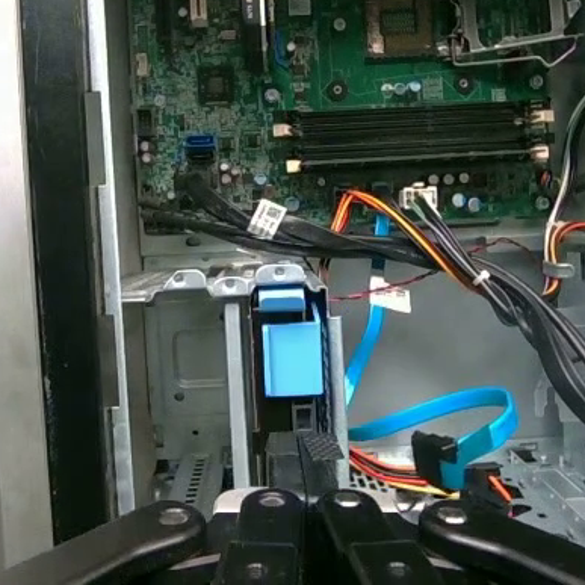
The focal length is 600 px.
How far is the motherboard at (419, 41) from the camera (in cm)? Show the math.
Actual span ≈ 25.0 cm
Opposite edges: (133, 41), (575, 41)
Apparent span = 575 − 133 = 442 px
Depth = focal length × actual span / apparent span = 600 × 25.0 / 442 = 33.9 cm
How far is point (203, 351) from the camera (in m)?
0.370
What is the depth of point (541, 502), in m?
0.311
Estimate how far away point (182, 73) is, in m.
0.352
